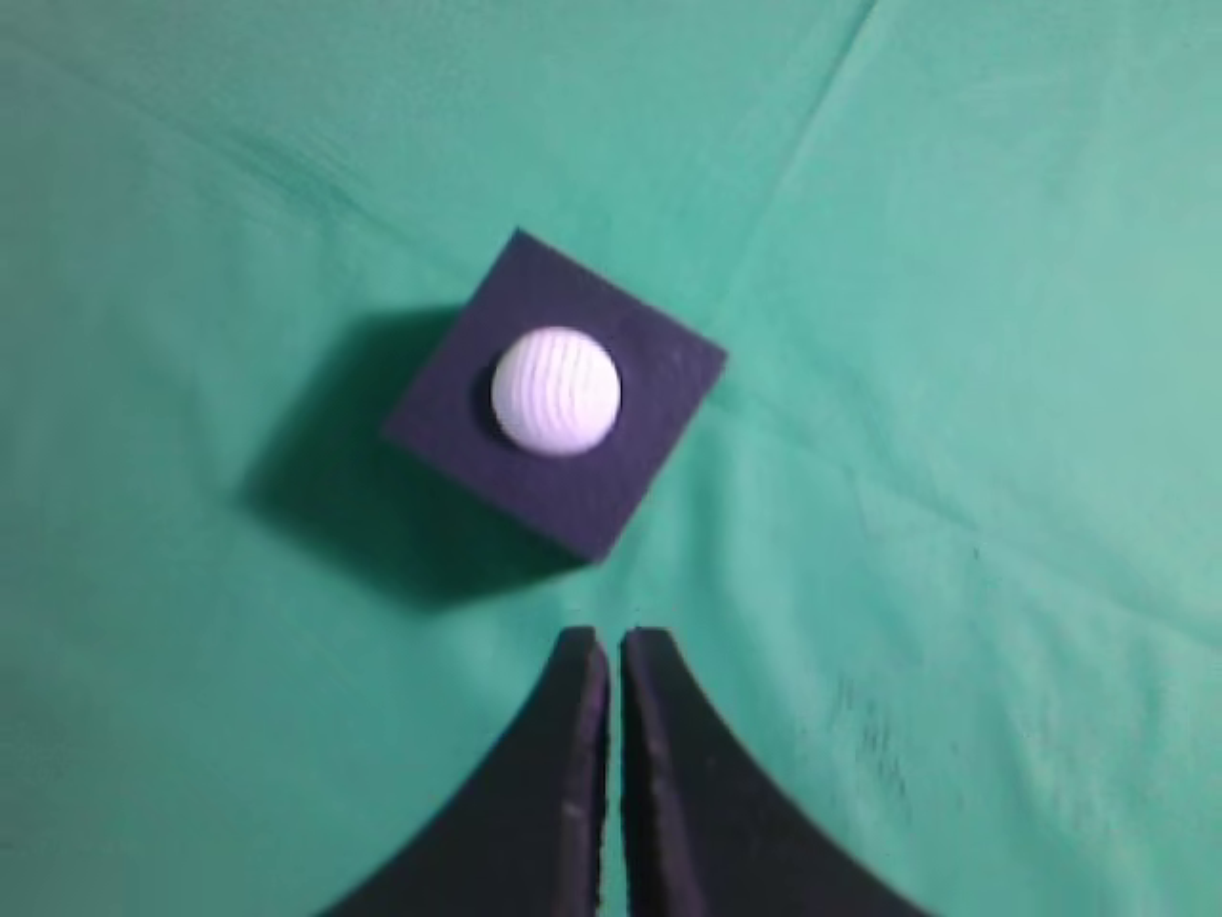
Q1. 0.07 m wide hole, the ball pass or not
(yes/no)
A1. yes

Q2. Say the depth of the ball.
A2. 0.286 m

